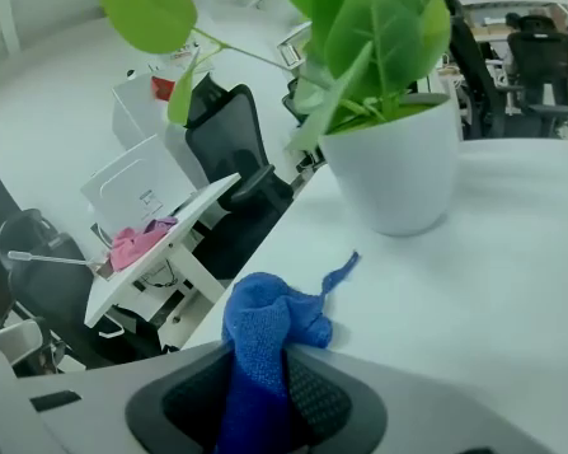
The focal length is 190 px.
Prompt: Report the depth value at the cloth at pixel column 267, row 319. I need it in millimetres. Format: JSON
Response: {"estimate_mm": 97}

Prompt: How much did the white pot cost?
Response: The photo can't tell us what the pot cost.

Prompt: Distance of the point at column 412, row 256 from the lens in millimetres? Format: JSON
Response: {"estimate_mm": 119}

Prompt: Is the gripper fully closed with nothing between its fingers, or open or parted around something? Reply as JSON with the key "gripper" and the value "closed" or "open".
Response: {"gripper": "open"}

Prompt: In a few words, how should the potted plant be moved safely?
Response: Hold the pot, keep it upright

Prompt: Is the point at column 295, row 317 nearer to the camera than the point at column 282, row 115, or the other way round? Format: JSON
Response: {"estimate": "point at column 295, row 317"}

